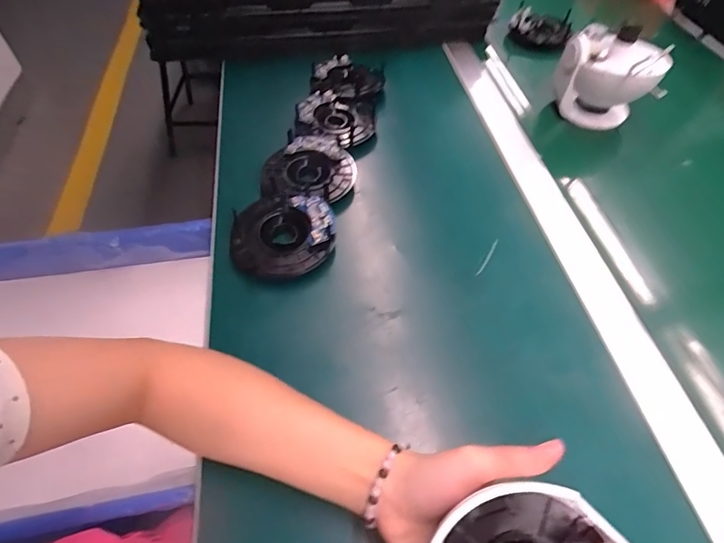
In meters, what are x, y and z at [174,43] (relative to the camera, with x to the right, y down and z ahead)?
(-0.271, -0.330, 0.620)

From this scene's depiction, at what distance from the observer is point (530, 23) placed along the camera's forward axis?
690mm

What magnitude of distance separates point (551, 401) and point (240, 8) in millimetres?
628

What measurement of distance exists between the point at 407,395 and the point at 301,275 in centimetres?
14.9

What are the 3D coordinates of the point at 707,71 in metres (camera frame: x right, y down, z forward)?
(0.595, -0.344, 0.737)

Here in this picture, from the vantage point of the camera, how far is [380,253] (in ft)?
1.415

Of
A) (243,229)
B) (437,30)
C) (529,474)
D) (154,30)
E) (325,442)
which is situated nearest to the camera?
(529,474)

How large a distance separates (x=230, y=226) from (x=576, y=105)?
0.498 meters

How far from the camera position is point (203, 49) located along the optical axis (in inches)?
24.93

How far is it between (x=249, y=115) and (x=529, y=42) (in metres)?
0.485

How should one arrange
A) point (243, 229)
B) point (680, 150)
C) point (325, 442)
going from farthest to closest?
point (680, 150), point (243, 229), point (325, 442)

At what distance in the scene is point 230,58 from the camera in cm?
66.0

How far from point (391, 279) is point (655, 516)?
0.280m

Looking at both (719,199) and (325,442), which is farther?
(719,199)

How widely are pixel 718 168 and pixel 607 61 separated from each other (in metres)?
0.504

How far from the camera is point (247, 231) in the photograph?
42.8 centimetres

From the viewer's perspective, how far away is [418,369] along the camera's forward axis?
1.284 ft

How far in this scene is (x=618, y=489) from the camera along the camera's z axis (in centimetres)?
34.6

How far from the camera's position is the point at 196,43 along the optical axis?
0.624 m

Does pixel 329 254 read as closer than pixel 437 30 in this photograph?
Yes

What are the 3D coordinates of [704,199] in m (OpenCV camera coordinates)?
(0.714, -0.151, 0.893)

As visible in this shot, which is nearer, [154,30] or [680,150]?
[154,30]

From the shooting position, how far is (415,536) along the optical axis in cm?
25.1
